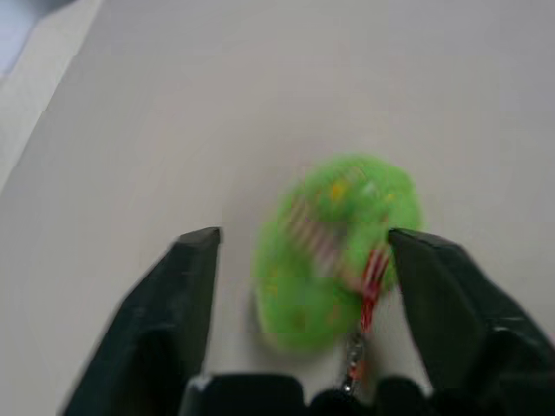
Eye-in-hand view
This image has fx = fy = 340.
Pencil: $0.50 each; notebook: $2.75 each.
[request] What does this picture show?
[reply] A blurry view of a soft-looking bright green object with stripes and yellow spots on a pale surface, with two dark gripper fingers in front of it.
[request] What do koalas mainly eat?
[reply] Koalas mainly eat eucalyptus leaves.
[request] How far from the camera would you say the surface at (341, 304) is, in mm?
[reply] Measured from the camera, the surface at (341, 304) is 118 millimetres away.
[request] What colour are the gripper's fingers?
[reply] The gripper's fingers are black.
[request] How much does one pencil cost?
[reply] One pencil costs $0.50.
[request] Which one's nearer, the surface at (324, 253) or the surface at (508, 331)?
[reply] Checking the surface at (324, 253) against the surface at (508, 331), the one with less depth is the surface at (508, 331).
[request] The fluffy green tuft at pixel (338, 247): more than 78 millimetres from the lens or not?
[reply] Yep.
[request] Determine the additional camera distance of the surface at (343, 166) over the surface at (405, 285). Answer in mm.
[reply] The additional distance from the camera to the surface at (343, 166), beyond the surface at (405, 285), is 35 millimetres.
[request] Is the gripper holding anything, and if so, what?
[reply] Nothing clearly gripped; the fingers are apart
